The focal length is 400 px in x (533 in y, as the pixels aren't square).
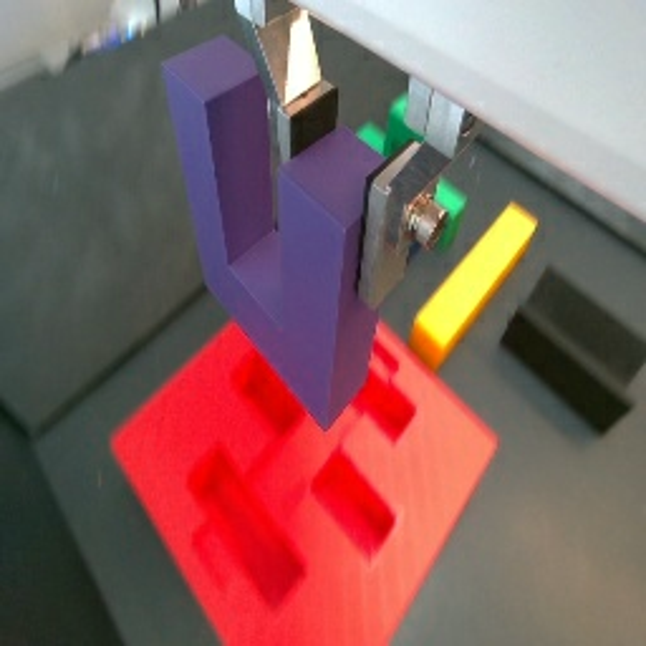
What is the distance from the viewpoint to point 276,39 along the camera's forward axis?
119 millimetres

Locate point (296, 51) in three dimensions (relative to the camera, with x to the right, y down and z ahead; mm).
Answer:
(-6, -65, 124)

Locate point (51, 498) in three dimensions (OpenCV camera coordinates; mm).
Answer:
(-233, 114, 345)

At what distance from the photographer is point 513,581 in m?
0.334

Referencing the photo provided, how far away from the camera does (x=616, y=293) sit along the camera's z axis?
1.575ft

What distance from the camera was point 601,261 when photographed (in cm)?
50.4

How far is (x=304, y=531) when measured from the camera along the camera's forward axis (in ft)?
0.971

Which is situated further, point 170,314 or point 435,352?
point 170,314

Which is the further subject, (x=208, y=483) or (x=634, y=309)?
(x=634, y=309)

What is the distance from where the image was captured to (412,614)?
32.1cm

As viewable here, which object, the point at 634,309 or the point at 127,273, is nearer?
the point at 127,273

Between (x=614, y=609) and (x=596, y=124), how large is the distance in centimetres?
39.2

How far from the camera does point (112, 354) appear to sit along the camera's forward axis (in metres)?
0.410

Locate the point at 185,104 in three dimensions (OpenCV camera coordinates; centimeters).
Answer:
(-5.2, -6.6, 15.6)

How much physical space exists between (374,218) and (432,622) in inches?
11.79

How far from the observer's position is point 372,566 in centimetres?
28.7

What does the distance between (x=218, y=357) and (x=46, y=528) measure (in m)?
0.168

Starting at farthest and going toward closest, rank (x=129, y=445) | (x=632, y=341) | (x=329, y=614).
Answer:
(x=632, y=341)
(x=129, y=445)
(x=329, y=614)

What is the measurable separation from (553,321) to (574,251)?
113 mm

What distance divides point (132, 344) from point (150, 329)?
2.1 centimetres

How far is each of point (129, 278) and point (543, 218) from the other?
20.76 inches

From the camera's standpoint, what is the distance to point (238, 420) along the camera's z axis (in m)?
0.334

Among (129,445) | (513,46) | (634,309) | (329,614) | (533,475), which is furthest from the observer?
(634,309)
